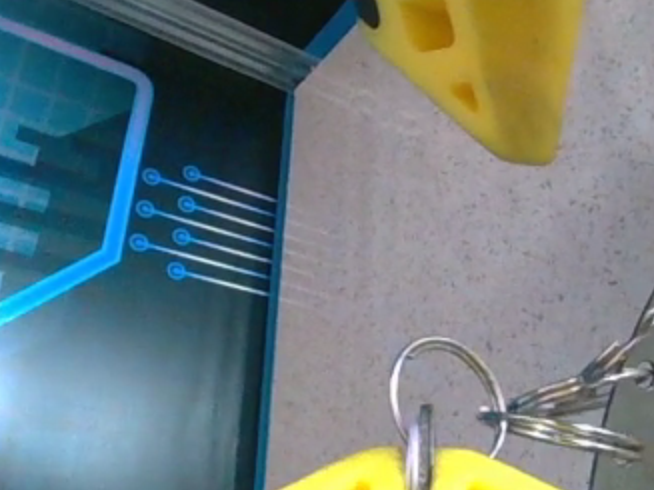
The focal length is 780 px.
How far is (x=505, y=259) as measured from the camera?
0.469 metres

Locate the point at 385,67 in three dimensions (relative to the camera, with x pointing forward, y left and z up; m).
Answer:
(0.687, -0.052, 0.159)

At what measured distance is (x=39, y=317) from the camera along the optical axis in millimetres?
673

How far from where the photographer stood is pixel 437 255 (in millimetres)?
536

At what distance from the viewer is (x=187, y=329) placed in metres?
0.736

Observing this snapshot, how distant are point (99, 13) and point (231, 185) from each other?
22.4 centimetres

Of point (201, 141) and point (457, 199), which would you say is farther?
point (201, 141)

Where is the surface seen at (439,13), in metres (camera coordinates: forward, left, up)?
(0.134, -0.020, 0.041)

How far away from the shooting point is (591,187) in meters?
0.420

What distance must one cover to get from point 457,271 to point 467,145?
0.093 metres

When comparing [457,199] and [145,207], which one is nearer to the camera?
[457,199]

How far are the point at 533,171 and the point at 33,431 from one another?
435 millimetres

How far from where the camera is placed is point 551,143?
13.9cm

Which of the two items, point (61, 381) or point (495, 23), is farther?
point (61, 381)

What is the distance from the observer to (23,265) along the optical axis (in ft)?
2.245

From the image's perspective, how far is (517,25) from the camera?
13.3 centimetres

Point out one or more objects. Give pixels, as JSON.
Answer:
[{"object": "small split ring", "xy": [443, 383]}]

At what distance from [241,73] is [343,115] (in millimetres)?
206
